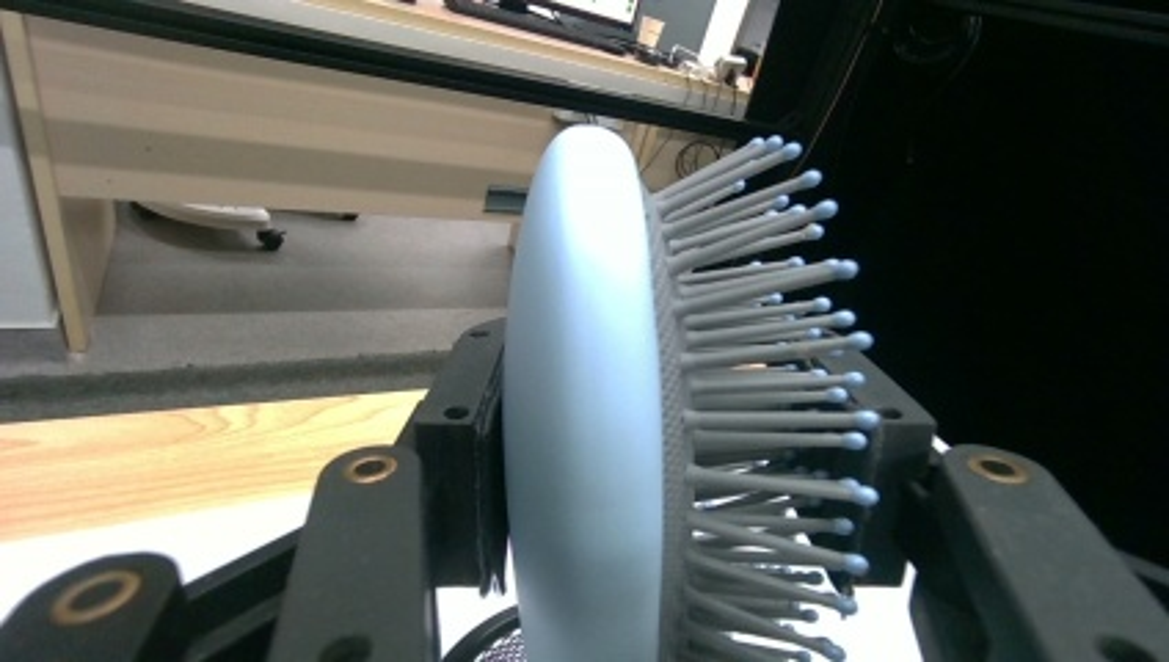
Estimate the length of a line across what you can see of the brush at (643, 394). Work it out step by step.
Physical span ≈ 4.8 cm
Edges: (505, 394), (847, 394)
Apparent span = 847 - 505 = 342 px
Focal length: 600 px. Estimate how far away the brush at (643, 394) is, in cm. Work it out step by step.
Depth = focal length * physical span / apparent span = 600 * 4.8 / 342 = 8.4 cm
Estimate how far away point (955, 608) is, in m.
0.071
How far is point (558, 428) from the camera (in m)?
0.072
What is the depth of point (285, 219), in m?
1.862
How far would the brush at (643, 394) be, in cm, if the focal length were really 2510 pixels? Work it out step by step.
Depth = focal length * physical span / apparent span = 2510 * 4.8 / 342 = 35.2 cm
